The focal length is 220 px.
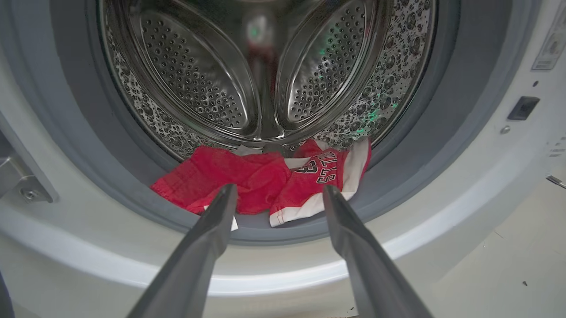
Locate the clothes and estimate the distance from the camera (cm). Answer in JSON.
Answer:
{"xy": [276, 189], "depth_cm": 24.0}

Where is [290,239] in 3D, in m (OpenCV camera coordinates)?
(0.008, 0.084, 0.214)

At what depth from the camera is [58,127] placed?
11.0cm

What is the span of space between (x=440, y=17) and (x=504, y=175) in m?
0.165

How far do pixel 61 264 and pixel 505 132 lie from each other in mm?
383

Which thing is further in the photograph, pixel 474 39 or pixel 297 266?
pixel 297 266

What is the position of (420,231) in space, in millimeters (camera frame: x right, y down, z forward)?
(161, 89, 248)

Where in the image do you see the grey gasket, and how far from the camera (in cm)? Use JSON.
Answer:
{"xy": [271, 236], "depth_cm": 20.7}

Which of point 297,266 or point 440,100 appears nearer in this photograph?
point 440,100

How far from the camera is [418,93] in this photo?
0.211 m

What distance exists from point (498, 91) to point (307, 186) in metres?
0.180

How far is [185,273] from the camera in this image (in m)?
0.061

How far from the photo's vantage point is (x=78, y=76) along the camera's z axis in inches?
4.22

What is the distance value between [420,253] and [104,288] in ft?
1.092

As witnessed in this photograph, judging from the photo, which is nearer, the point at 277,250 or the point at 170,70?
the point at 277,250

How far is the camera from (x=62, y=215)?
0.144m

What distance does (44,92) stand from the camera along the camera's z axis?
0.324ft

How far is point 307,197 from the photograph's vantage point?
231mm

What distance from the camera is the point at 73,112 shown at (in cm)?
10.9
